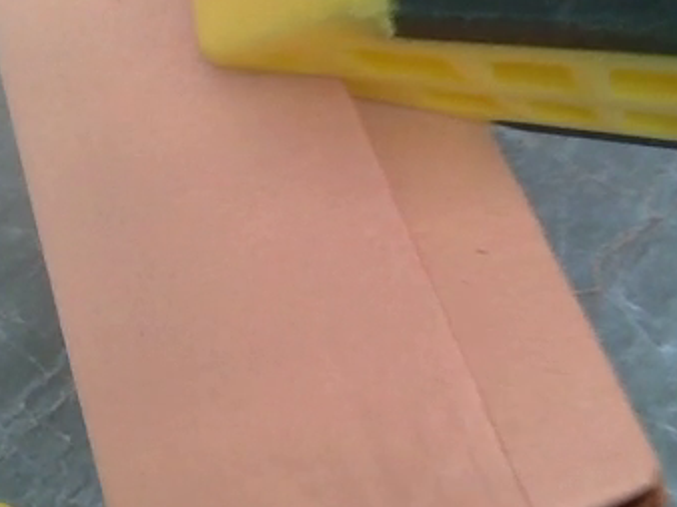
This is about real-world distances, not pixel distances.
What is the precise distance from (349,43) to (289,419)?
0.037 m

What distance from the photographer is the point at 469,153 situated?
0.320ft

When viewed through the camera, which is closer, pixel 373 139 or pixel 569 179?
pixel 373 139

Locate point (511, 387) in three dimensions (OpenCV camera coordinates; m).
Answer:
(0.019, 0.015, 0.088)

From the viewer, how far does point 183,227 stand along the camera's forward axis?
0.088 m

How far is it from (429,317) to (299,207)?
0.019 m

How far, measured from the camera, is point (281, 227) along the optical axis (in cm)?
8.6

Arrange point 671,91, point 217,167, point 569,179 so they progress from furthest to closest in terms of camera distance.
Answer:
point 569,179 > point 217,167 > point 671,91

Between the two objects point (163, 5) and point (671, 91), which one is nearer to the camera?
point (671, 91)

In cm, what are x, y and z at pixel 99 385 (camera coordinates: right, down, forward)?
(-2.5, 1.4, 8.5)

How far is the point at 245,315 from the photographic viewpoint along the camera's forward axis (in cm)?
8.4

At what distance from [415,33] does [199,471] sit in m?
0.048

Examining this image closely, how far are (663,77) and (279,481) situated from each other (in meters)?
0.051

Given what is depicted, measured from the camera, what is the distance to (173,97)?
0.306 ft

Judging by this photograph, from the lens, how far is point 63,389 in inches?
7.41

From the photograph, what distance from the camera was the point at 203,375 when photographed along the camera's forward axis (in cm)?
8.3

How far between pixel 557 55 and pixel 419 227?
3.5cm

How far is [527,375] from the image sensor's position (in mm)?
88

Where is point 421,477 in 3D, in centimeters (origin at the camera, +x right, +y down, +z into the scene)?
(0.8, 2.2, 7.6)

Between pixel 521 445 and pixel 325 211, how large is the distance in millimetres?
33

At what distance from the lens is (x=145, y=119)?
93mm

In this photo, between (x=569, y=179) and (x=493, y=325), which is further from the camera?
(x=569, y=179)

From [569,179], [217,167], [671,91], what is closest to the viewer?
[671,91]
